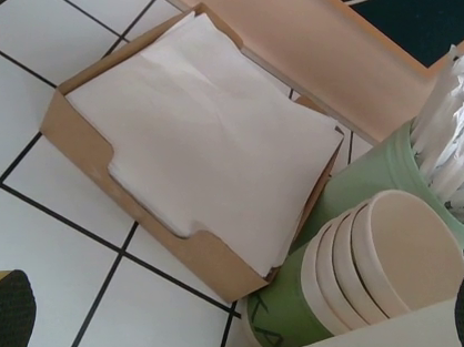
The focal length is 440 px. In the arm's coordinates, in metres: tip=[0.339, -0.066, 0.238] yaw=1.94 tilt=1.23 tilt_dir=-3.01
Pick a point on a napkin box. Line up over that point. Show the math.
Napkin box: at (185, 153)
Going straight down, the gripper lands: below the picture
Error right in the picture ≈ 0.065 m
Error up in the picture ≈ 0.182 m
Picture right, in the arm's axes = (cos(yaw), sin(yaw)) = (cos(1.94), sin(1.94)) = (-0.361, 0.933)
Picture up, in the arm's axes = (-sin(yaw), cos(yaw)) = (-0.933, -0.361)
Move = error right × picture right + error up × picture up = 0.065 × (-0.361, 0.933) + 0.182 × (-0.933, -0.361) = (-0.193, -0.005) m
Target = tip + move = (0.339, -0.066) + (-0.193, -0.005) = (0.146, -0.071) m
Length of the move = √((-0.193)² + (-0.005)²) = 0.193 m
Lined up before moving (within 0.02 m)? 0.193 ≥ 0.02, so no
